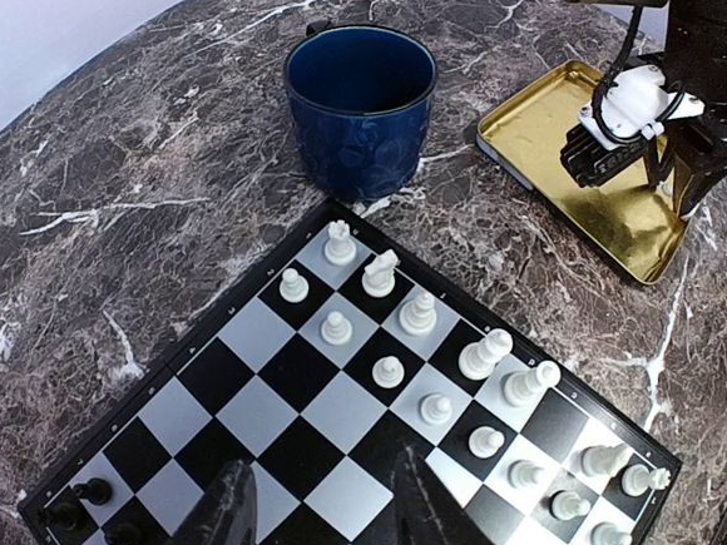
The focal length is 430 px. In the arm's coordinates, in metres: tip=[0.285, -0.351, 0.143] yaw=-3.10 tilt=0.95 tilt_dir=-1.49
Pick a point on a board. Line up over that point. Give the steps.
Board: pixel (255, 389)
Going straight down, the gripper lands at: (336, 477)
Error right in the image ~ -0.041 m
Error up in the image ~ 0.047 m
Image right, in the arm's axes = (cos(yaw), sin(yaw)) = (cos(-3.10), sin(-3.10)) = (-0.999, -0.042)
Image up, in the arm's axes = (-sin(yaw), cos(yaw)) = (0.042, -0.999)
Move = error right * image right + error up * image up = -0.041 * (-0.999, -0.042) + 0.047 * (0.042, -0.999) = (0.043, -0.045) m
Goal = tip + move = (0.285, -0.351) + (0.043, -0.045) = (0.328, -0.396) m
Distance to move = sqrt(0.043**2 + (-0.045)**2) = 0.062 m
Already lined up (within 0.02 m)? 0.062 >= 0.02, so no
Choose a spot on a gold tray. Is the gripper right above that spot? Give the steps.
Gold tray: pixel (628, 217)
Going straight down, the gripper lands at: (336, 477)
Error right in the image ~ 0.222 m
Error up in the image ~ 0.150 m
Image right, in the arm's axes = (cos(yaw), sin(yaw)) = (cos(-3.10), sin(-3.10)) = (-0.999, -0.042)
Image up, in the arm's axes = (-sin(yaw), cos(yaw)) = (0.042, -0.999)
Move = error right * image right + error up * image up = 0.222 * (-0.999, -0.042) + 0.150 * (0.042, -0.999) = (-0.215, -0.159) m
Goal = tip + move = (0.285, -0.351) + (-0.215, -0.159) = (0.070, -0.510) m
Distance to move = sqrt((-0.215)**2 + (-0.159)**2) = 0.267 m
Lined up (within 0.02 m)? 0.267 >= 0.02, so no
